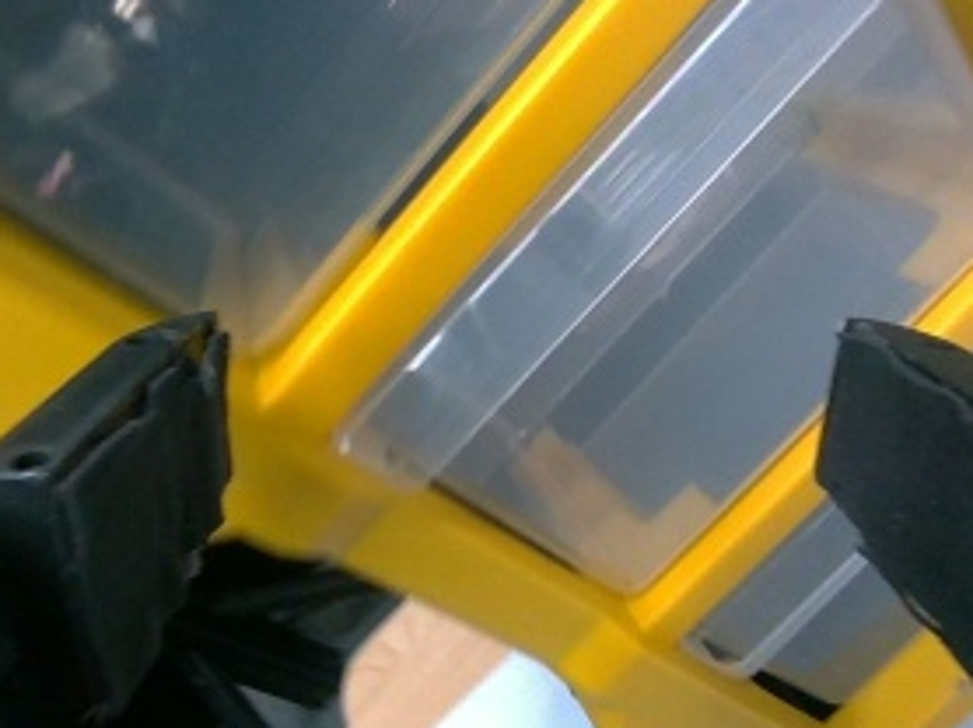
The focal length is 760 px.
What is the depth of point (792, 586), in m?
0.158
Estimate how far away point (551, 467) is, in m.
0.137
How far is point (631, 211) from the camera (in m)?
0.111
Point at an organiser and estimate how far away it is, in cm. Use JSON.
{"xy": [792, 187], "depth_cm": 13.0}
